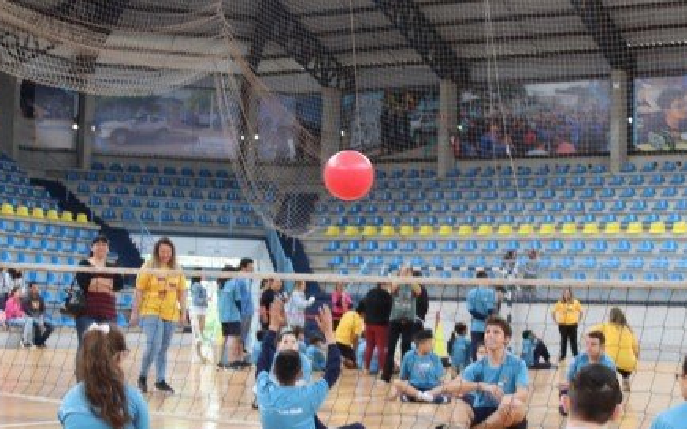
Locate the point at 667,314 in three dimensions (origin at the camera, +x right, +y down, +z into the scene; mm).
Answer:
(5917, 1833, 21536)

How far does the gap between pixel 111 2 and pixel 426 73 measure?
910cm

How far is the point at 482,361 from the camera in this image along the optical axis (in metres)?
9.56

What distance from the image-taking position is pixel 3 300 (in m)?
22.1

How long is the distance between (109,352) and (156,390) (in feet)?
22.2

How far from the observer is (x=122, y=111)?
3444 centimetres

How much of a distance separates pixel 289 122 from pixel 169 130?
798cm

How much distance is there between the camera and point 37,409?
427 inches

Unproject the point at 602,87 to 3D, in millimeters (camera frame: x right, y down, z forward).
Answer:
(6643, -3250, 30294)

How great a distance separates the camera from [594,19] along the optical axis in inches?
1091

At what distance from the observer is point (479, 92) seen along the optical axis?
1237 inches

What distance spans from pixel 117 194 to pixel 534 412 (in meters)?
21.9

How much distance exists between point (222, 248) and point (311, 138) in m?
5.08

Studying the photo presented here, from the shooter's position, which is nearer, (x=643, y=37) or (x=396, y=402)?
(x=396, y=402)

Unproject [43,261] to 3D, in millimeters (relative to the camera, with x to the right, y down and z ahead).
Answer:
(-6856, 1061, 26438)

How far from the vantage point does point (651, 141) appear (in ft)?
99.6

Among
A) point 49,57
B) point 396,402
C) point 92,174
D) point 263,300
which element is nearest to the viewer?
point 396,402

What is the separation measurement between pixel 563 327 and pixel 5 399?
10.7 meters

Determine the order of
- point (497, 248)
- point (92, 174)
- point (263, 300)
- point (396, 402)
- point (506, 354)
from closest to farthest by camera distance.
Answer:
1. point (506, 354)
2. point (396, 402)
3. point (263, 300)
4. point (497, 248)
5. point (92, 174)

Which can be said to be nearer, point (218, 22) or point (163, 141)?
point (218, 22)

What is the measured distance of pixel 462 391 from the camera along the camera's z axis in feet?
31.0

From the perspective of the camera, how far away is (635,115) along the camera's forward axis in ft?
99.8

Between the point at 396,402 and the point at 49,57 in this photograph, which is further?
the point at 49,57
